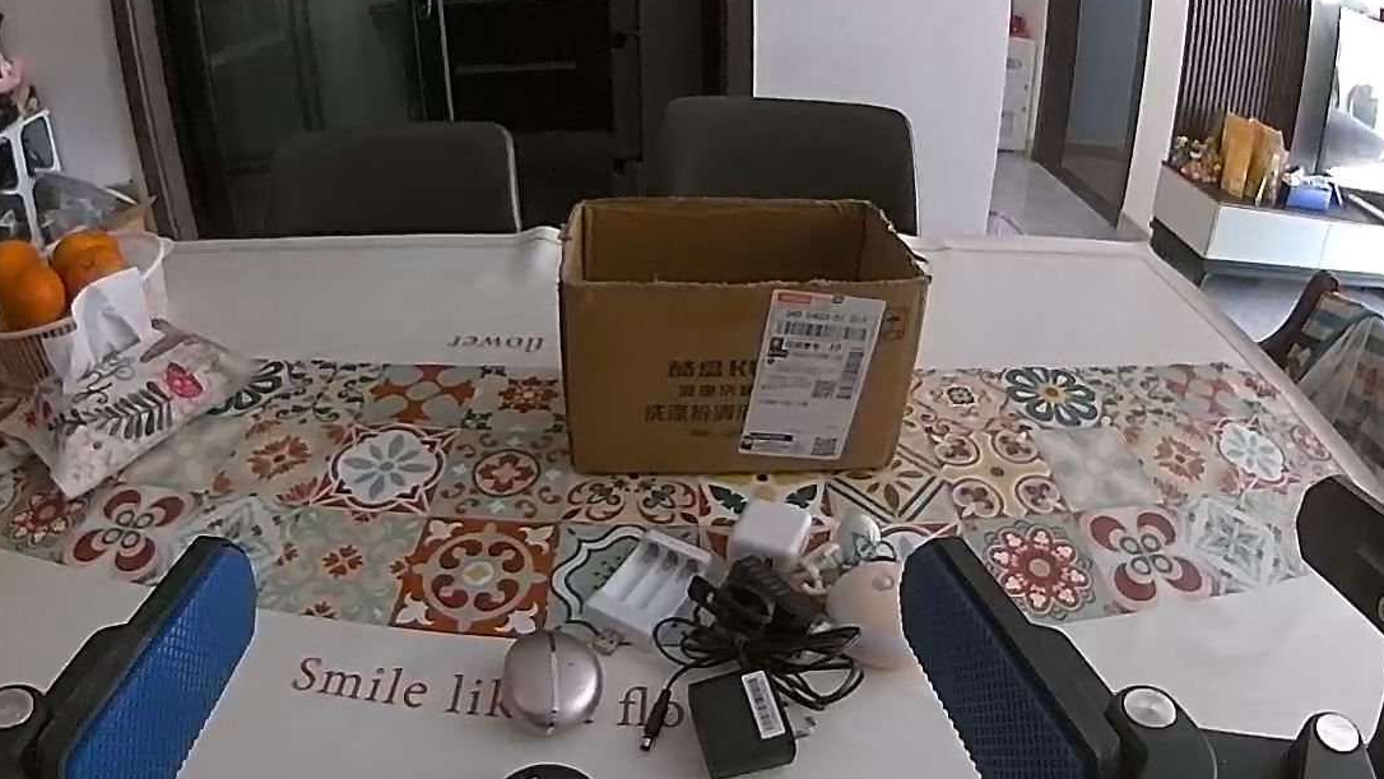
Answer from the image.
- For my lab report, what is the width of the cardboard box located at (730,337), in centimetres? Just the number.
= 22.8
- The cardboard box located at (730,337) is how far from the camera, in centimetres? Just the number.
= 47.8
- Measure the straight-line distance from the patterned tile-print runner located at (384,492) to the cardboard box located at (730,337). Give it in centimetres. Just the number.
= 27.1
